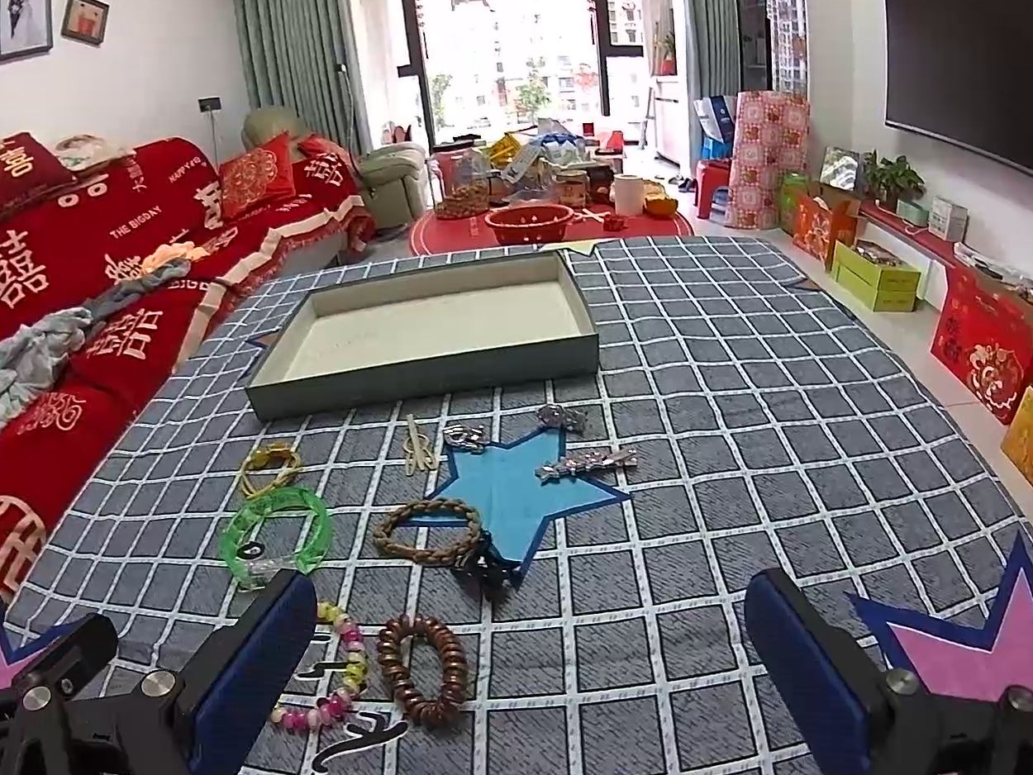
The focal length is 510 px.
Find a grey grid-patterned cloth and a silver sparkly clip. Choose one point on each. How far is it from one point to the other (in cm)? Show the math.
Grey grid-patterned cloth: at (645, 773), depth ≈ 16.7 cm
Silver sparkly clip: at (576, 463), depth ≈ 31.0 cm
Gap across the image ≈ 11.9 cm
Depth gap = 31.0 − 16.7 = 14.3 cm
Straight-line distance = √(gap across the image² + depth gap²) = √(11.9² + 14.3²) = 18.6 cm
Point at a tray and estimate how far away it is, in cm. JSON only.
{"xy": [493, 321], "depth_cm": 48.0}
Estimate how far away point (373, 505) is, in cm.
30.4
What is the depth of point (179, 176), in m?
1.67
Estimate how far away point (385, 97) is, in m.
3.50
